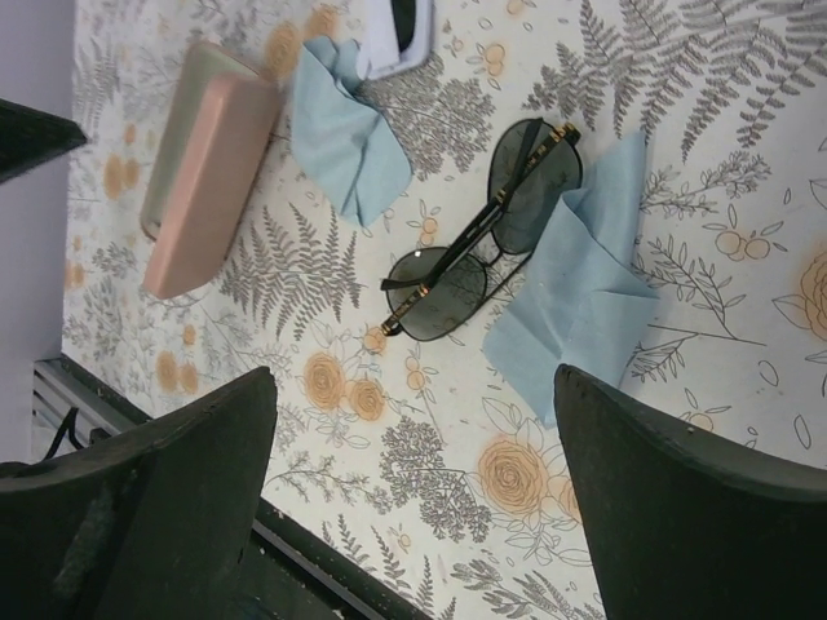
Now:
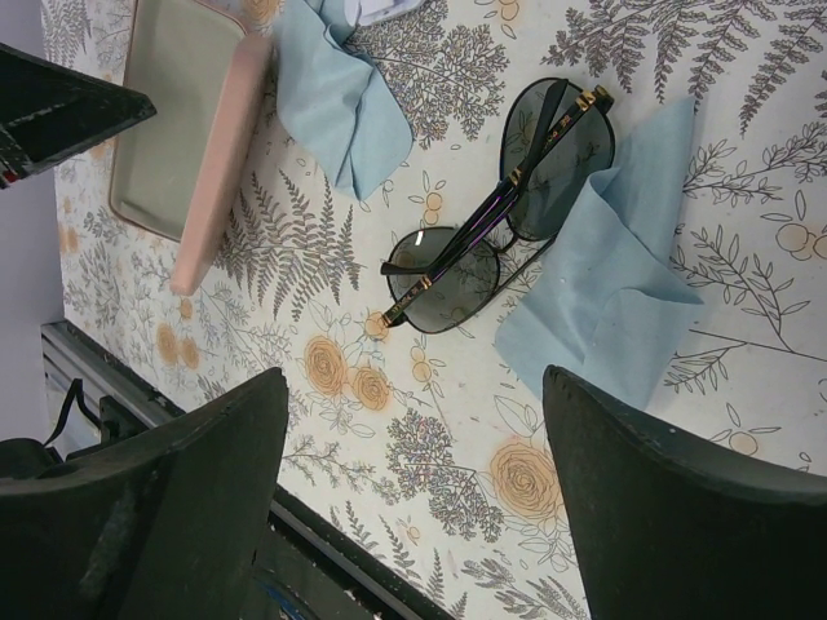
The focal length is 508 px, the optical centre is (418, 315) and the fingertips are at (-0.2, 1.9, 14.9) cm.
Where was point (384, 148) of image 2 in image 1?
[386, 181]
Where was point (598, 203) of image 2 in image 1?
[570, 216]
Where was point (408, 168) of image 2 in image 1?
[408, 198]
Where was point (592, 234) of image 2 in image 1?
[565, 243]
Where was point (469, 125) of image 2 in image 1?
[461, 160]
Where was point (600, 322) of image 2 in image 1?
[575, 320]
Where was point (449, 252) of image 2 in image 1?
[441, 264]
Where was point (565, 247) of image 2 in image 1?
[542, 255]
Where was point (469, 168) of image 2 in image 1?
[461, 196]
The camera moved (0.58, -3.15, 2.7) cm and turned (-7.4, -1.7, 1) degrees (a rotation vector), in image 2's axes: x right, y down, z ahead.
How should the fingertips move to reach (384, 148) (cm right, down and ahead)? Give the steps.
In image 1: (386, 181)
Lens distortion: small
Without the rotation = (386, 181) rotated by (7.4, 1.7, -1) degrees = (397, 109)
Parallax in y = 109 - 148 = -39 px
Pixels from centre = 109 - 315 = -206 px
Depth = (focal length · move down - pixels from centre · move ahead) / parallax = (508 · (-3.15) - (-206) · 2.7) / (-39) = (-1600.2 - (-556.2)) / (-39) = -1044 / (-39) = 26.8 cm
Right of the camera = (x - centre x) · depth / focal length = (384 - 418) · 26.8 / 508 = -1.8 cm
Down from the camera = (y - centre y) · depth / focal length = (148 - 315) · 26.8 / 508 = -8.8 cm
Offset = (right, down, depth) - fingertips = (-1.8, -8.8, 26.8) - (-0.2, 1.9, 14.9) = (-1.6, -10.7, 11.9) cm
Would the fingertips close on that exact spot? no
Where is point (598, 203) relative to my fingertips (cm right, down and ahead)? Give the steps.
In image 1: (570, 216)
Lens distortion: small
Without the rotation = (570, 216) rotated by (7.4, 1.7, -1) degrees = (590, 141)
Parallax in y = 141 - 203 = -62 px
Pixels from centre = 141 - 315 = -174 px
Depth = (focal length · move down - pixels from centre · move ahead) / parallax = (508 · (-3.15) - (-174) · 2.7) / (-62) = (-1600.2 - (-469.8)) / (-62) = -1130.4 / (-62) = 18.2 cm
Right of the camera = (x - centre x) · depth / focal length = (598 - 418) · 18.2 / 508 = 6.4 cm
Down from the camera = (y - centre y) · depth / focal length = (203 - 315) · 18.2 / 508 = -4.0 cm
Offset = (right, down, depth) - fingertips = (6.4, -4.0, 18.2) - (-0.2, 1.9, 14.9) = (6.6, -5.9, 3.3) cm
Would the fingertips close on that exact spot? no
